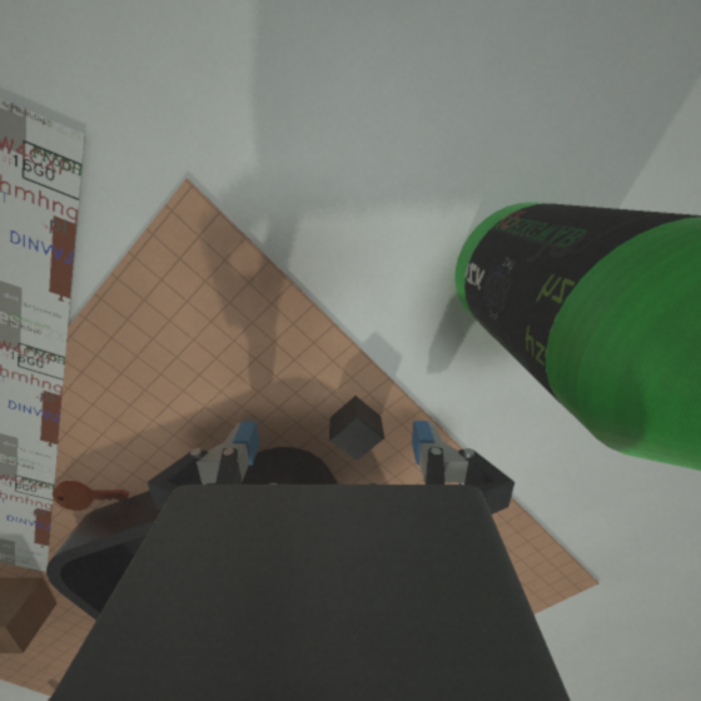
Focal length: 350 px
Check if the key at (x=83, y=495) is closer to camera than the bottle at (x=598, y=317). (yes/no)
No
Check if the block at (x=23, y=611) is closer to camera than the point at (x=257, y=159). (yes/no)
No
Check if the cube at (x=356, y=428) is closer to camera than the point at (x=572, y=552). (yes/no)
Yes
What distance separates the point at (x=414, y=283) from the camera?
Roughly 17.1 centimeters
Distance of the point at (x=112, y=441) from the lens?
Roughly 20.6 centimeters
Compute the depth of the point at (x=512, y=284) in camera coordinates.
Roughly 11.4 centimeters
